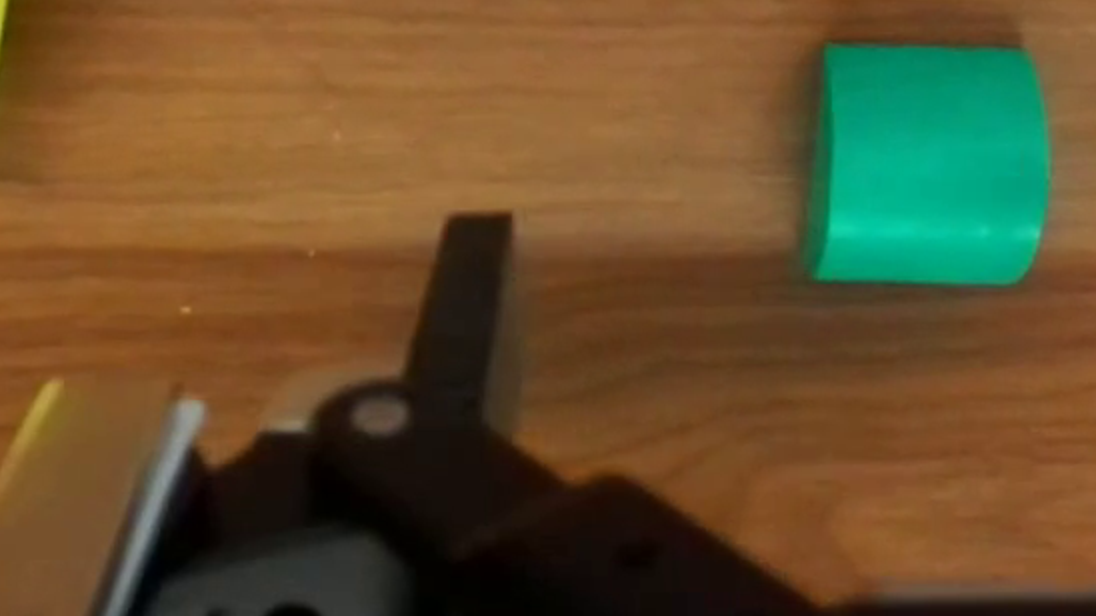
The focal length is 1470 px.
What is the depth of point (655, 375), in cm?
23.2
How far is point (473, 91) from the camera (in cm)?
21.1
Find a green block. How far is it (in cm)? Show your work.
Location: (935, 169)
Endpoints: (814, 162), (1048, 168)
Size in pixels = sqrt((1048 - 814)^2 + (168 - 162)^2) = 234 px
Physical size ≈ 3.0 cm
Depth = focal length * physical size / size in pixels = 1470 * 3.0 / 234 = 18.8 cm
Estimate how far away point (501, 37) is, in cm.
20.7
